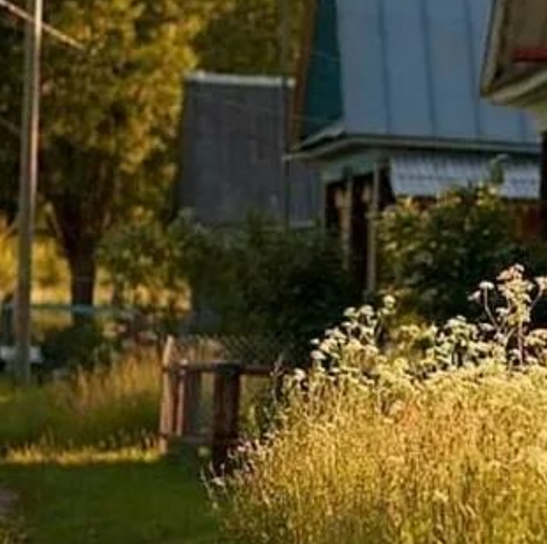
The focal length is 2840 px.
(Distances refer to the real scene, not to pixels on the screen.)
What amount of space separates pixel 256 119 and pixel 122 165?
11.2ft

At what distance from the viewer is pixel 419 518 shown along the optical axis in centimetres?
1194

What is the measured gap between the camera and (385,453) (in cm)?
1347

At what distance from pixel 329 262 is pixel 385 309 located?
1512 cm

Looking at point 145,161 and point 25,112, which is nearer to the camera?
point 25,112

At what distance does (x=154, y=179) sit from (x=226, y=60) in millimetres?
12414

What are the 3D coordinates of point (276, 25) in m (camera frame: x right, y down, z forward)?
(0.07, -6.37, 73.54)

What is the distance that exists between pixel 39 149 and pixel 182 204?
12.3 ft

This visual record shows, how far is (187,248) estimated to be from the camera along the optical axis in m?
39.1

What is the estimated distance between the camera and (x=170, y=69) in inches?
2339

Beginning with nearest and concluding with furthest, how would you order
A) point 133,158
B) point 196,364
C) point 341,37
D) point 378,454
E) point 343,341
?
point 378,454 → point 343,341 → point 196,364 → point 341,37 → point 133,158

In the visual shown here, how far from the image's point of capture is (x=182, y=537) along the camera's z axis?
1991 cm

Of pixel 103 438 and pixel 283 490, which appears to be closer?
pixel 283 490

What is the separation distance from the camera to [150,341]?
39.7 m

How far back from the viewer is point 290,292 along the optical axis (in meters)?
32.1

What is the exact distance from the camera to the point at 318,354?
640 inches

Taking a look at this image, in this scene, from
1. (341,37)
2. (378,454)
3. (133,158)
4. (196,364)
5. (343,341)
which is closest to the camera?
(378,454)

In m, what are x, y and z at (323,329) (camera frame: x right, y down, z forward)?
(0.56, 0.64, 31.45)

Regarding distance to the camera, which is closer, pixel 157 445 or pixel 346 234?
pixel 157 445

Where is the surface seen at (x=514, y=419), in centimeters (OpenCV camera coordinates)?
(109, 67, 1278)

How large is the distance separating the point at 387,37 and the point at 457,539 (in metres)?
25.4

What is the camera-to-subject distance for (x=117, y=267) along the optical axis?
138 ft

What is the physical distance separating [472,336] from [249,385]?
7745 mm
